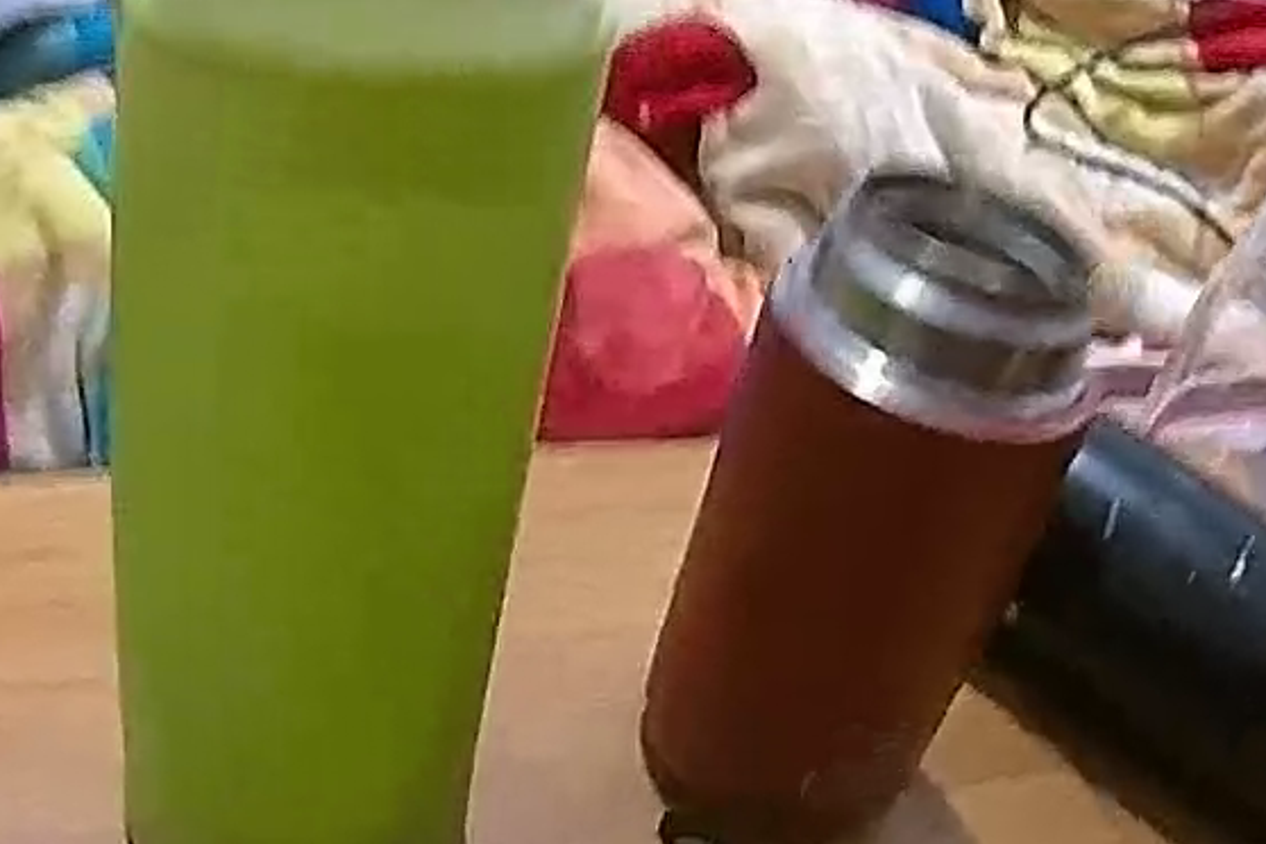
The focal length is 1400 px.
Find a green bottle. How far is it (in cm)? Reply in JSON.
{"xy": [361, 44], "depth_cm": 13.9}
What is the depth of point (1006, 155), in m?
0.70
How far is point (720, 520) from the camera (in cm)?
25.3
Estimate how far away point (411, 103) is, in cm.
14.3
